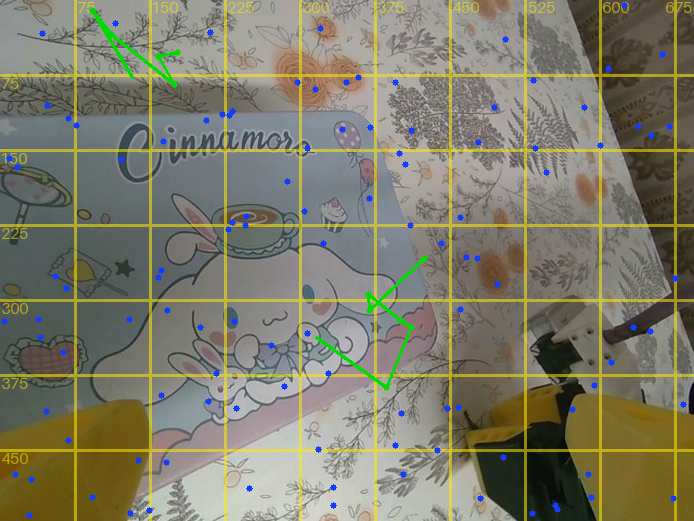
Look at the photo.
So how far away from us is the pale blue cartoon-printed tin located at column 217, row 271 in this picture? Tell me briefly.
Close to 6.3 inches.
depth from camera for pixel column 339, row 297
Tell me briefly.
7.4 inches, roughly.
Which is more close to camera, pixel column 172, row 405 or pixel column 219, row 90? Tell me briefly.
pixel column 172, row 405
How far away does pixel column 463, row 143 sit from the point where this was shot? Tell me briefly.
About 15.1 inches.
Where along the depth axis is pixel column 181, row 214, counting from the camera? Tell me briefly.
It's 6.2 inches away.
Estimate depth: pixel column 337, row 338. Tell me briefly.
About 7.2 inches from the camera.
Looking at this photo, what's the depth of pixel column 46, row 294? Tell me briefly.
Somewhere near 5.1 inches.
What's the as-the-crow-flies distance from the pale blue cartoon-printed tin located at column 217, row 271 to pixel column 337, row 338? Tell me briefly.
2.3 inches or so.
